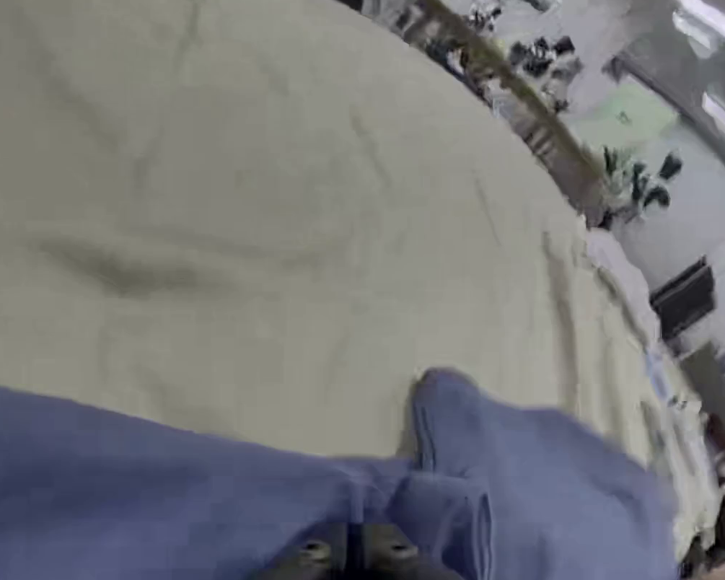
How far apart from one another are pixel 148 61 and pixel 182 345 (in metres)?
0.17

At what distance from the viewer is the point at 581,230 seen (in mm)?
762

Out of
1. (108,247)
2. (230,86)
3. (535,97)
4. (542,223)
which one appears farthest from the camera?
(535,97)

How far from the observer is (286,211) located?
187 millimetres

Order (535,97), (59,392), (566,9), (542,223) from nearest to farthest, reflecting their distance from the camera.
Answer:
(59,392), (542,223), (535,97), (566,9)

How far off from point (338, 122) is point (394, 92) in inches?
8.23

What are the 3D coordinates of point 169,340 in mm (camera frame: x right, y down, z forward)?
(-58, 14, 113)

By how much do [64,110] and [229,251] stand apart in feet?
0.31

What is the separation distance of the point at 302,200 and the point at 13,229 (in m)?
0.13

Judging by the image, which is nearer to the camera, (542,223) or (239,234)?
(239,234)

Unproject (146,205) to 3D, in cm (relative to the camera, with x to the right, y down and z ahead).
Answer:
(-7.7, -3.2, 13.4)

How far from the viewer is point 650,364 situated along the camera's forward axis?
0.62 meters

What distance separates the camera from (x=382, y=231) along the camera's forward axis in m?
0.24

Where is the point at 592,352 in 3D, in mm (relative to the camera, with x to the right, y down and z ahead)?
(246, 61, 392)

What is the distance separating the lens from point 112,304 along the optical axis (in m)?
0.11

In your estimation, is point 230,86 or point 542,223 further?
point 542,223

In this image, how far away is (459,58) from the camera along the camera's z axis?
19.998ft

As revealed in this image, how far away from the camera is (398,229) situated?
25.2 cm

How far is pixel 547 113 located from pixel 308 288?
2.00m

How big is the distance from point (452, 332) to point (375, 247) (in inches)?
2.53

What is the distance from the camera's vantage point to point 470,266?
29.6 cm

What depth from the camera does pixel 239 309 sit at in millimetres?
138

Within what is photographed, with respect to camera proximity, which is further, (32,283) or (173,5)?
(173,5)
